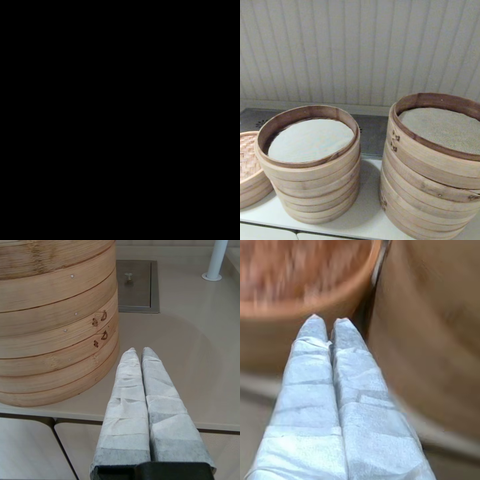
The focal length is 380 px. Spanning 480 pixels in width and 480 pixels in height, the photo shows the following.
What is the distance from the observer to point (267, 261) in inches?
14.70

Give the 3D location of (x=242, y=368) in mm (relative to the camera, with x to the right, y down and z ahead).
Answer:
(-133, 10, 417)

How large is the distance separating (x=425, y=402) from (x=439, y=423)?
0.106ft

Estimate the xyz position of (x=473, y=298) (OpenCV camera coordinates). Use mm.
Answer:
(84, -47, 304)

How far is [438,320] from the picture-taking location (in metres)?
0.341

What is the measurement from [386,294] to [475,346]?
10.7cm

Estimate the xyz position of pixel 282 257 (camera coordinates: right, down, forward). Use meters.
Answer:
(-0.080, -0.106, 0.380)

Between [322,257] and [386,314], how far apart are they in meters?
0.090

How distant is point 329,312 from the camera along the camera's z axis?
36.8 cm

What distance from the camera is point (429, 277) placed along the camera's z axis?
327mm

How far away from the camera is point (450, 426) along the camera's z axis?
0.434 metres

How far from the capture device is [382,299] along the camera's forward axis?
40.7 centimetres

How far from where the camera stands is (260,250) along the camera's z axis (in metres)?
0.378

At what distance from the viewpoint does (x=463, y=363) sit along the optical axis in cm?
35.7

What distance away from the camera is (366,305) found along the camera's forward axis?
19.57 inches

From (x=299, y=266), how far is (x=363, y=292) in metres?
0.073
